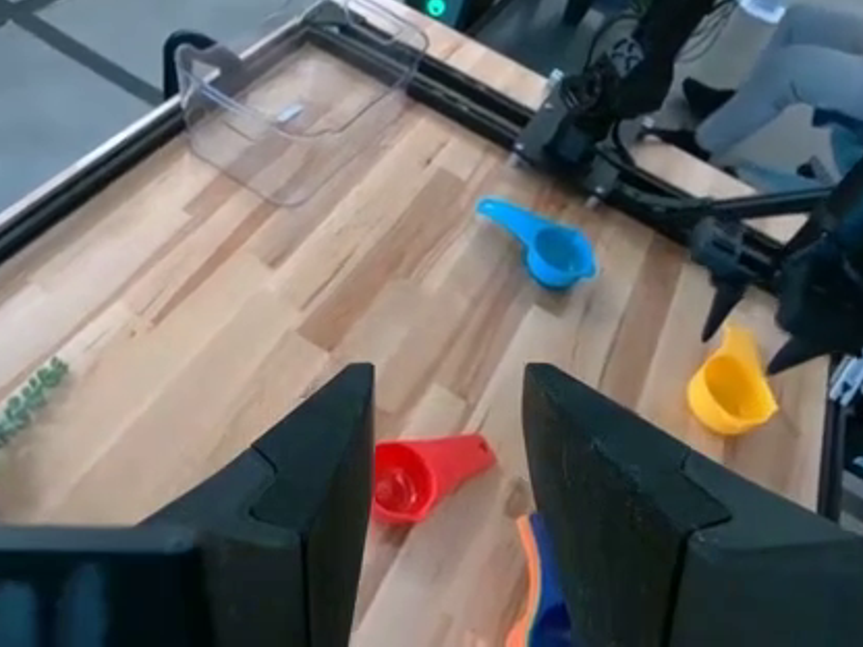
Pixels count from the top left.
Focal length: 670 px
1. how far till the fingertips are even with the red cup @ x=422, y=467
0.344 metres forward.
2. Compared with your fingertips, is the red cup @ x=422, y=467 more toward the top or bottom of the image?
Bottom.
